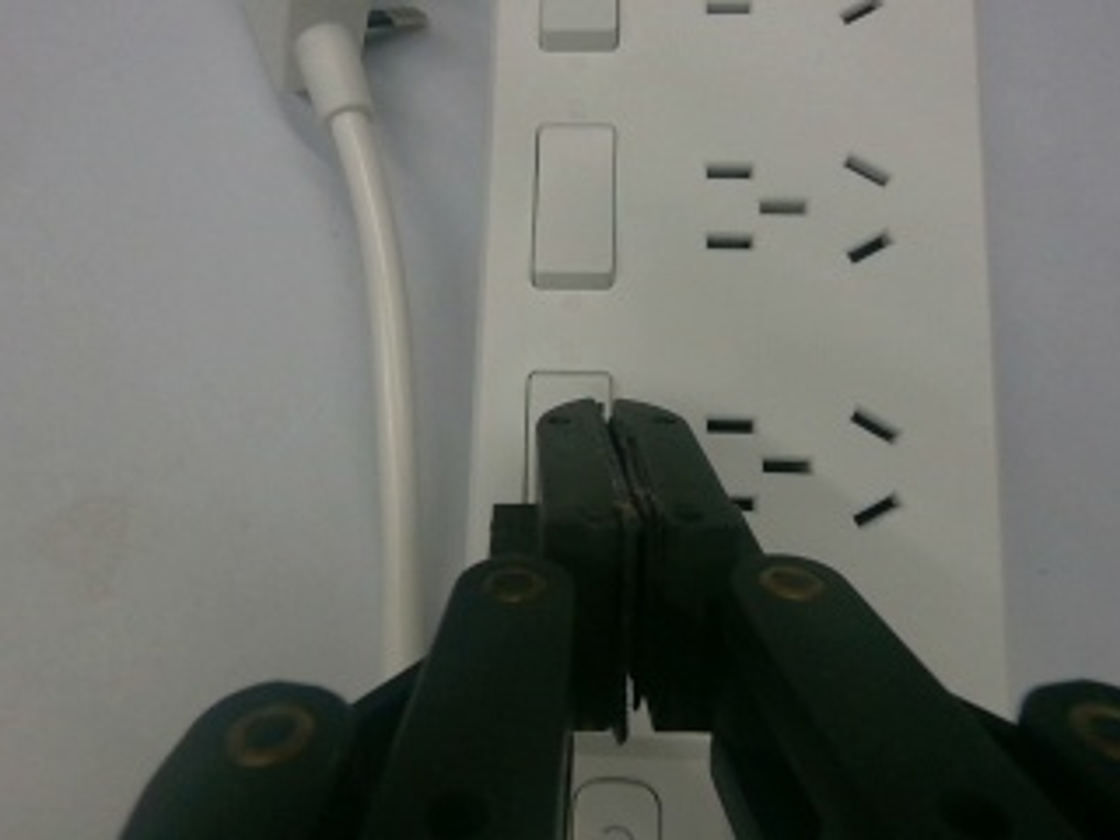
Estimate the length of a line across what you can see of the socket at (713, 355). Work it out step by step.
Physical size ≈ 8.3 cm
Edge pixels: (481, 355), (988, 355)
Apparent size = 988 − 481 = 507 px
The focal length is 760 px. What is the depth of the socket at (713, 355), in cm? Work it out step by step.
Distance from the camera = focal length × physical size / apparent size = 760 × 8.3 / 507 = 12.4 cm
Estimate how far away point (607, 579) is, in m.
0.073
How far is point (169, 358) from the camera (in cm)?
16.0
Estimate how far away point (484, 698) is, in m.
0.055
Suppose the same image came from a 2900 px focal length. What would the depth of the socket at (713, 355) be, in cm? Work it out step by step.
Distance from the camera = focal length × physical size / apparent size = 2900 × 8.3 / 507 = 47.5 cm
